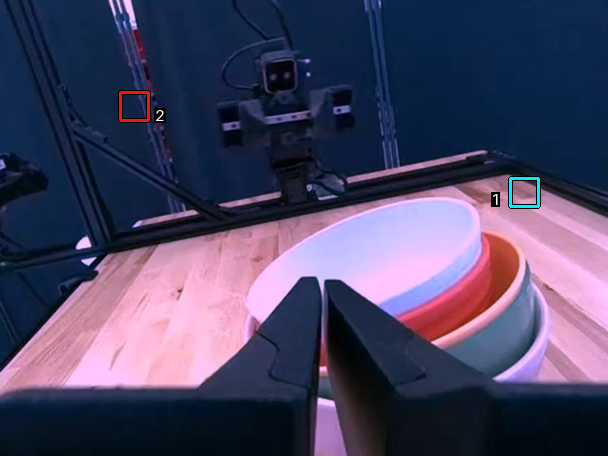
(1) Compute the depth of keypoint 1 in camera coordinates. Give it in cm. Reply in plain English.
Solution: 65.1 cm.
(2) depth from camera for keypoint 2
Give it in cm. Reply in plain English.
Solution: It's 171.1 cm away.
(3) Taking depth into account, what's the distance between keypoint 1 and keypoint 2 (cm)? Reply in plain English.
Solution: approx 153.0 cm
